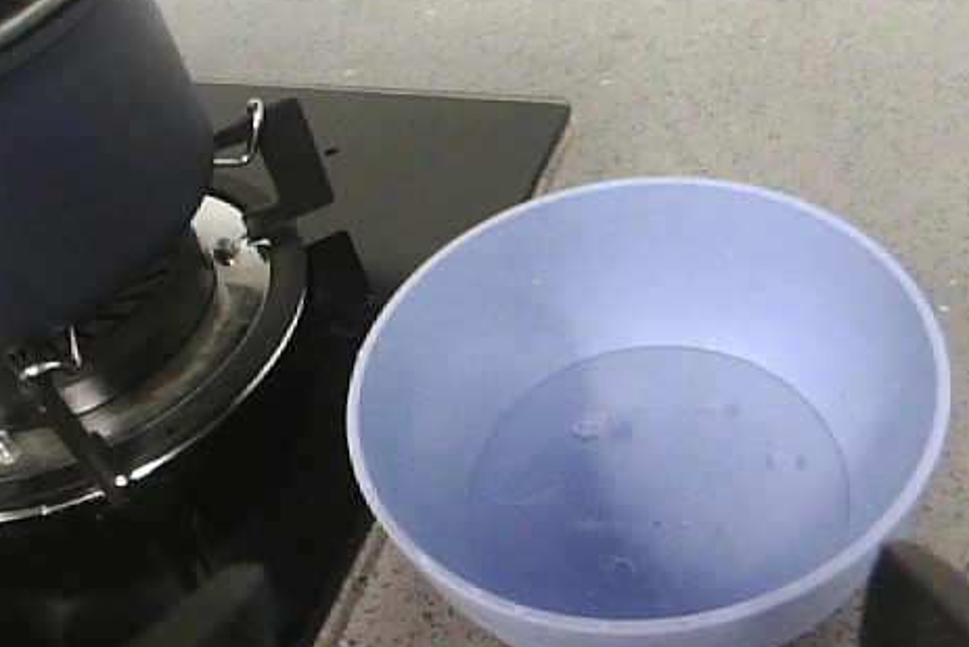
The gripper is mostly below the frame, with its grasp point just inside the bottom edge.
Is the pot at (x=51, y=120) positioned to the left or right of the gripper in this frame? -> For alignment with the pot at (x=51, y=120), the direction of travel is left.
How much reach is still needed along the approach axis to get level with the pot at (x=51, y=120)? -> Projected onto the approach axis, the distance from the fingertips to the pot at (x=51, y=120) comes to 17.7 cm.
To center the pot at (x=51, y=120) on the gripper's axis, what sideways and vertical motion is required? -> The sideways and vertical offset from the gripper's axis to the pot at (x=51, y=120) is 13.4 cm to the left and 3.2 cm up.
